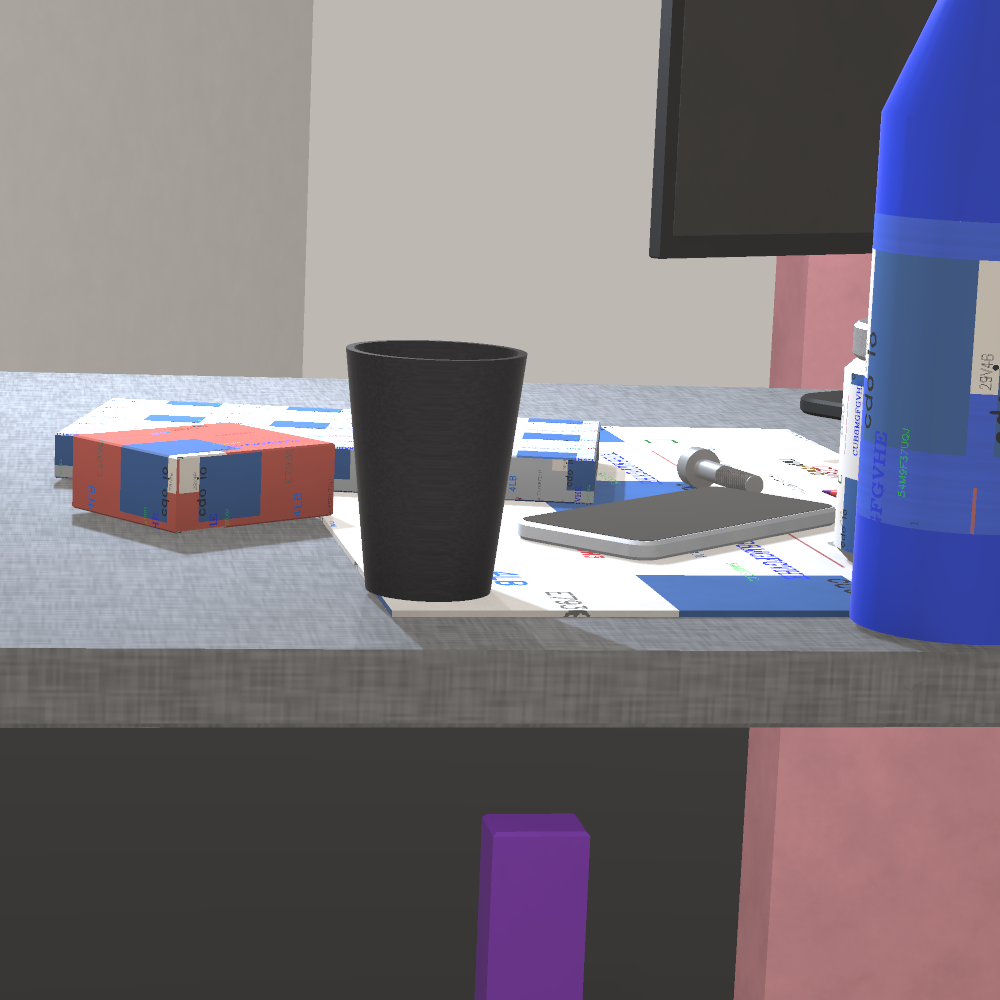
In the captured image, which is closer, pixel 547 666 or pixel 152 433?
pixel 547 666

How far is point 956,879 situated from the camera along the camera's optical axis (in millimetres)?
2557

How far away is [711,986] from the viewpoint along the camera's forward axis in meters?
2.896

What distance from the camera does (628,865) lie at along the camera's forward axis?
3320 mm

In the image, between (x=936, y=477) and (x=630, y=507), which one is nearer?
(x=936, y=477)

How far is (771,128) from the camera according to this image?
4.700 ft

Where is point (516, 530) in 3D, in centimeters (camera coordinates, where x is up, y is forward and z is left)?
(-1.3, 114.6, -0.7)

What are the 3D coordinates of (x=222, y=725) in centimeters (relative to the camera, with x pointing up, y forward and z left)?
(-7.7, 91.2, 9.5)

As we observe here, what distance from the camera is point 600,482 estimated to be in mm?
1287

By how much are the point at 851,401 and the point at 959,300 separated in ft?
0.516

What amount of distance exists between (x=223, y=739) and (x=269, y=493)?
274.4 cm

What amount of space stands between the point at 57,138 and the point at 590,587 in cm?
421.3

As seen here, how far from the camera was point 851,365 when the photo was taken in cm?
109.6

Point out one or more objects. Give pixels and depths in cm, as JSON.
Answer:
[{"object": "cup", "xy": [432, 462], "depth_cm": 97.5}, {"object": "phone", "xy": [676, 522], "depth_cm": 113.4}]

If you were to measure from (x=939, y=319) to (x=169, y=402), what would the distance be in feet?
1.713

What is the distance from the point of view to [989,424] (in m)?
0.941

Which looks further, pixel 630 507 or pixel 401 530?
pixel 630 507

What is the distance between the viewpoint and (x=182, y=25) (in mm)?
5517
